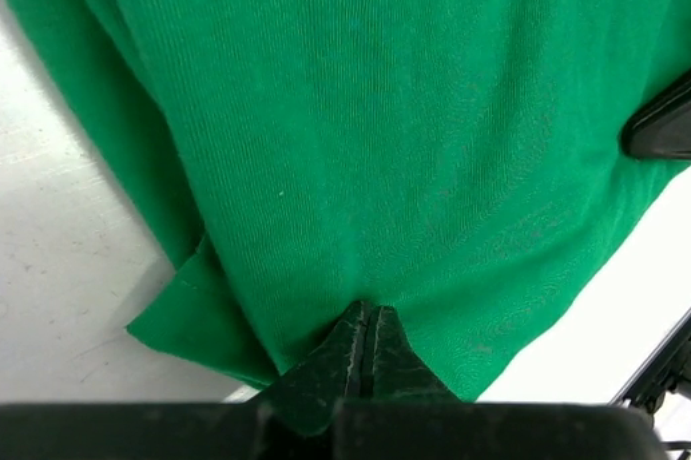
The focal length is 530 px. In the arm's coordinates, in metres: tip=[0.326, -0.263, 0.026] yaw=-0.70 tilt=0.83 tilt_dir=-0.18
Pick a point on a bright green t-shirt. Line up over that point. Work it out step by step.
Bright green t-shirt: pixel (416, 133)
Spot straight below the gripper: (371, 315)
Gap right in the picture ≈ 0.016 m
Gap up in the picture ≈ 0.050 m
Picture right, in the arm's axes = (cos(yaw), sin(yaw)) = (cos(-0.70), sin(-0.70)) = (0.765, -0.644)
Picture up, in the arm's axes = (-sin(yaw), cos(yaw)) = (0.644, 0.765)
Move = gap right × picture right + gap up × picture up = 0.016 × (0.765, -0.644) + 0.050 × (0.644, 0.765) = (0.044, 0.028) m
Target = tip + move = (0.326, -0.263) + (0.044, 0.028) = (0.370, -0.235) m
Distance to move = √(0.044² + 0.028²) = 0.052 m
Lined up before the move (within 0.02 m)? 0.052 ≥ 0.02, so no
